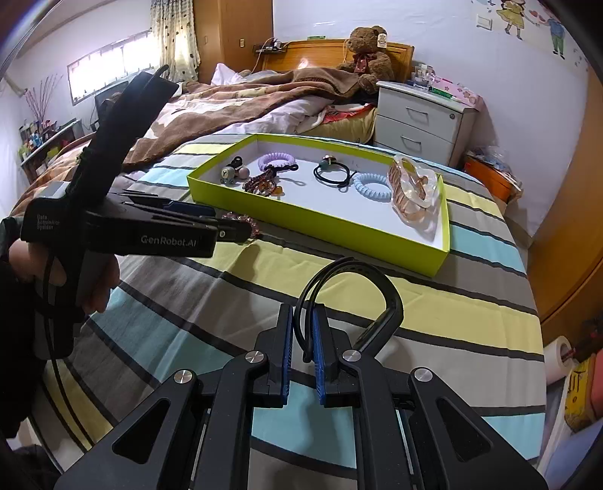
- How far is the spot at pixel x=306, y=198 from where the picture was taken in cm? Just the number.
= 24.9
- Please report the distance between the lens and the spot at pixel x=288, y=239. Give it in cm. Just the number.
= 21.0
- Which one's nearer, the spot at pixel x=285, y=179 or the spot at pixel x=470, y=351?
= spot at pixel x=470, y=351
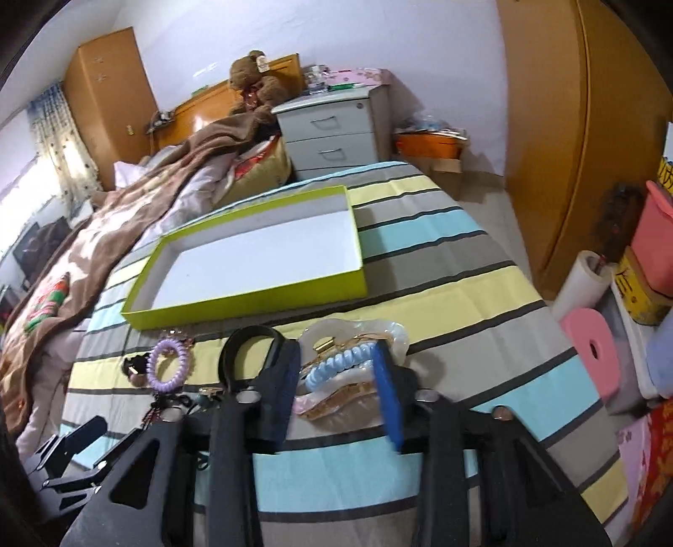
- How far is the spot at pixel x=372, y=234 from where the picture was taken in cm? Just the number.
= 27.2
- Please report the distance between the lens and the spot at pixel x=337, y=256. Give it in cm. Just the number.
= 25.7
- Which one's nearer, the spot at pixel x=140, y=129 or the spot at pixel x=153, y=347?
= spot at pixel x=153, y=347
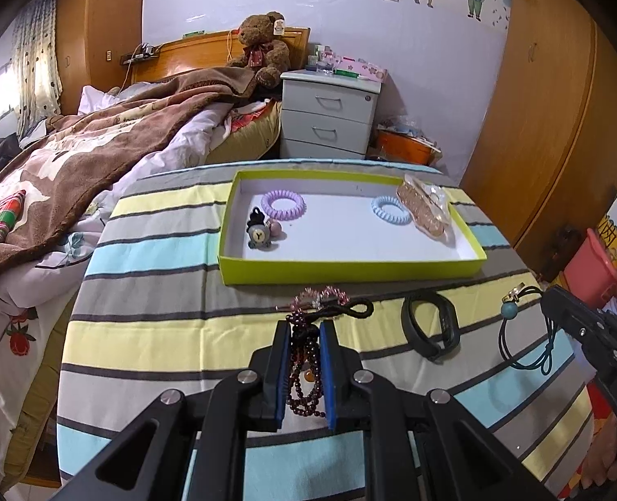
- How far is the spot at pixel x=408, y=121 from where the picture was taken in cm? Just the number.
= 116.4
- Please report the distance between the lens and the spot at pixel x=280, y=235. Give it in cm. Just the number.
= 25.9
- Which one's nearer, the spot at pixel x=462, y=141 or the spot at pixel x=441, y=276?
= spot at pixel x=441, y=276
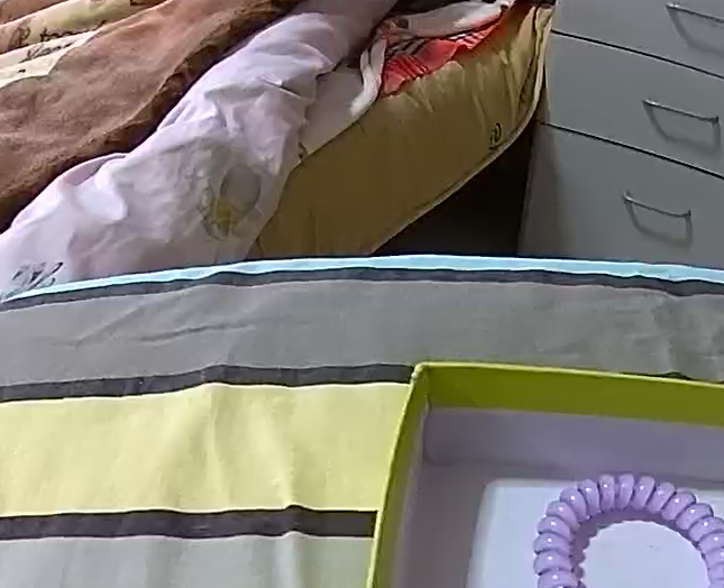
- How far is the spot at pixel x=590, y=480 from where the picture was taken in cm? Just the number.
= 16.1
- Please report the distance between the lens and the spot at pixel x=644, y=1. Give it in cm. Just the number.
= 77.0
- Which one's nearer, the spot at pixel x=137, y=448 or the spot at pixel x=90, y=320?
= spot at pixel x=137, y=448
